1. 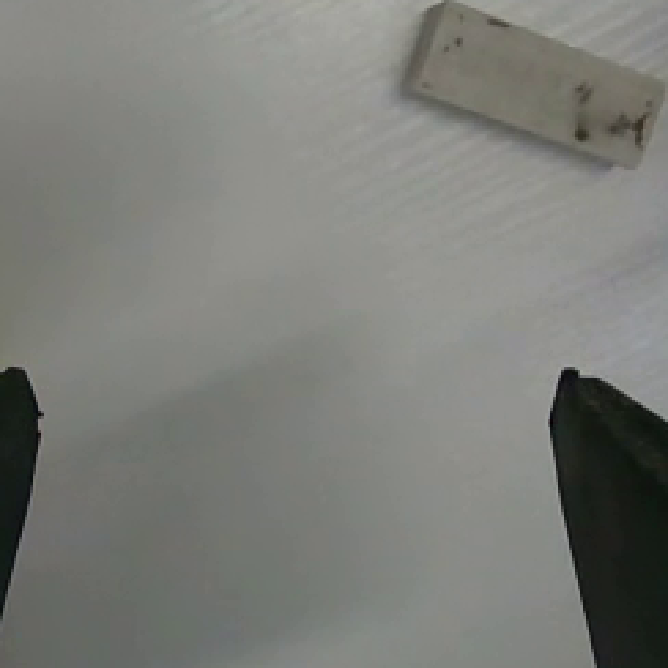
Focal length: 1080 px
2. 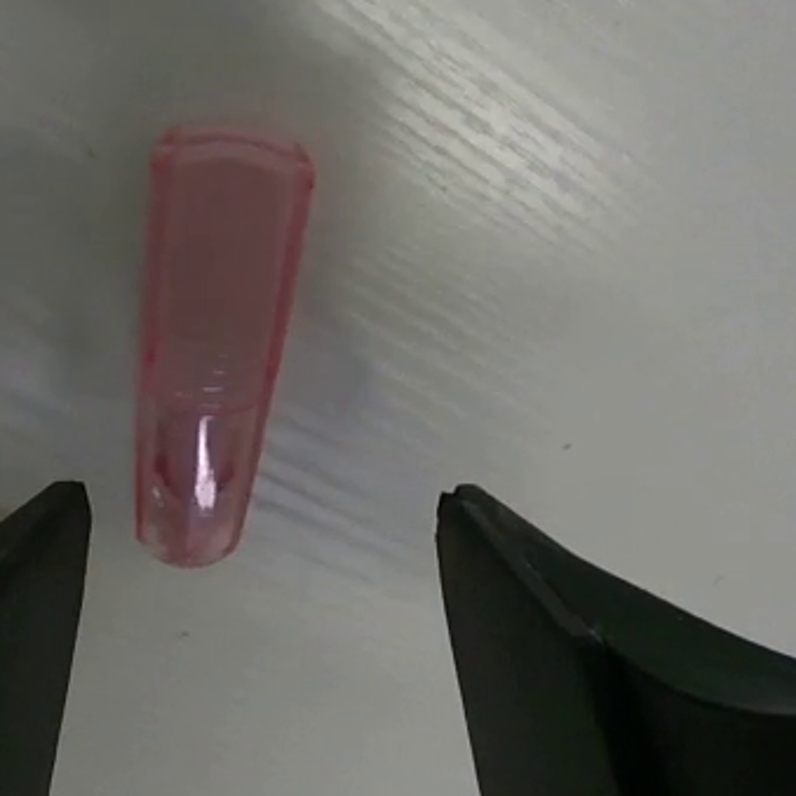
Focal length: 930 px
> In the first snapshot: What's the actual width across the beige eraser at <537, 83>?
Around 2.2 centimeters.
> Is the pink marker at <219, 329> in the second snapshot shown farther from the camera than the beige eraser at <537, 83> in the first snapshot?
No.
